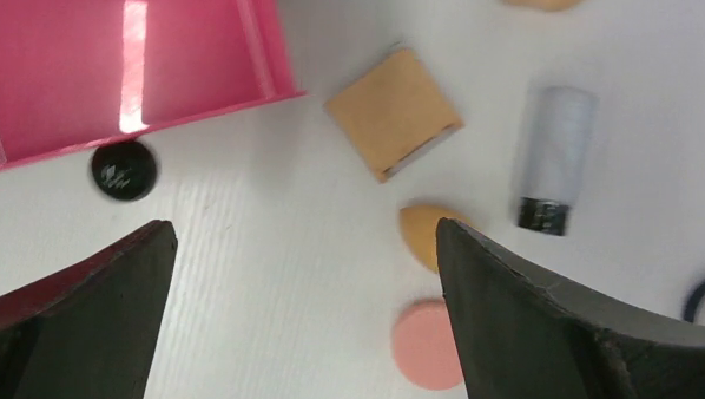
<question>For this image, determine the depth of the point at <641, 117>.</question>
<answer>Approx. 0.348 meters</answer>
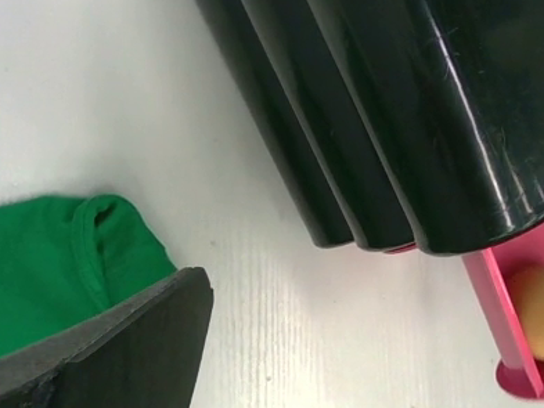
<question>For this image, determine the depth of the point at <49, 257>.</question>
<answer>Approx. 0.314 meters</answer>
